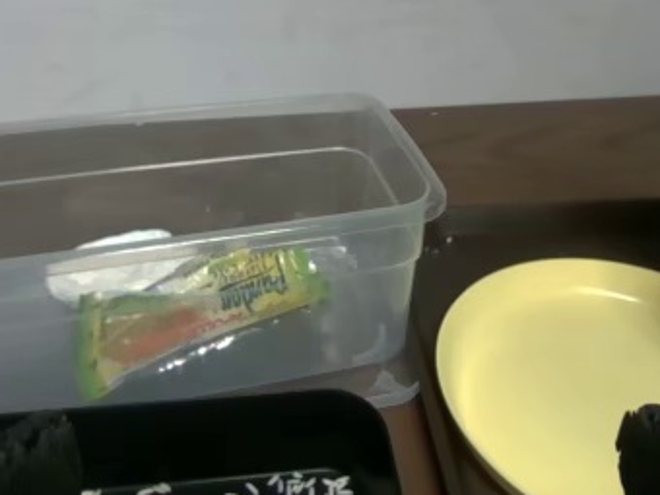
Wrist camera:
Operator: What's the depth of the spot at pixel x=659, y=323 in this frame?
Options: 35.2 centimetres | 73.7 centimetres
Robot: 35.2 centimetres
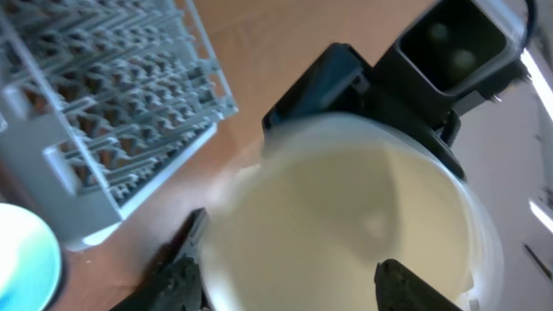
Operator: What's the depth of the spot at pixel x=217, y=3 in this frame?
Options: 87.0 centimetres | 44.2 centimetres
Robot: 87.0 centimetres
